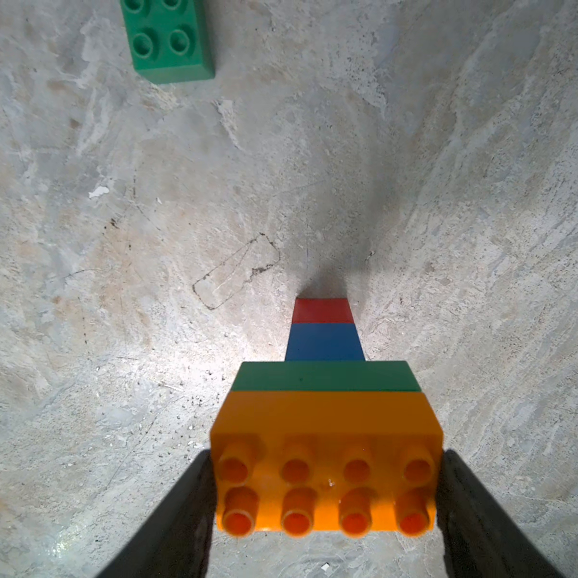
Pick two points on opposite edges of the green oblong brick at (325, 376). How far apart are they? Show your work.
Physical size ≈ 5.9 cm
Endpoints: (236, 376), (413, 376)
Apparent size = 413 - 236 = 177 px
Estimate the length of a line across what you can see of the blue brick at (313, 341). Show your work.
Physical size ≈ 3.2 cm
Endpoints: (288, 341), (360, 341)
Apparent size = 360 - 288 = 72 px
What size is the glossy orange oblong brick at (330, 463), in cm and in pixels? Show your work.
Physical size ≈ 5.9 cm
Endpoints: (213, 463), (438, 464)
Apparent size = sqrt((438 - 213)^2 + (464 - 463)^2) = 225 px
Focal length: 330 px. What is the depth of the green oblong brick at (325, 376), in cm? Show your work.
Distance from the camera = focal length * physical size / apparent size = 330 * 5.9 / 177 = 11.0 cm
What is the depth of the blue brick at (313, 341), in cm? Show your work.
Distance from the camera = focal length * physical size / apparent size = 330 * 3.2 / 72 = 14.7 cm
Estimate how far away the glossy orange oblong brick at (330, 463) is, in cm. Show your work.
Distance from the camera = focal length * physical size / apparent size = 330 * 5.9 / 225 = 8.7 cm
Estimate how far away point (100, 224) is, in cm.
18.1
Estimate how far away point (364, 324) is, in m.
0.204
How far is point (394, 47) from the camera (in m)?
0.167
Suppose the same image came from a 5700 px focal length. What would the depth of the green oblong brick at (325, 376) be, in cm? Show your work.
Distance from the camera = focal length * physical size / apparent size = 5700 * 5.9 / 177 = 190.0 cm
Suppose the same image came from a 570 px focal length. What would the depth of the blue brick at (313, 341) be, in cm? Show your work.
Distance from the camera = focal length * physical size / apparent size = 570 * 3.2 / 72 = 25.3 cm
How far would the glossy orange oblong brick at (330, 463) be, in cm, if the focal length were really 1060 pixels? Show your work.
Distance from the camera = focal length * physical size / apparent size = 1060 * 5.9 / 225 = 27.8 cm
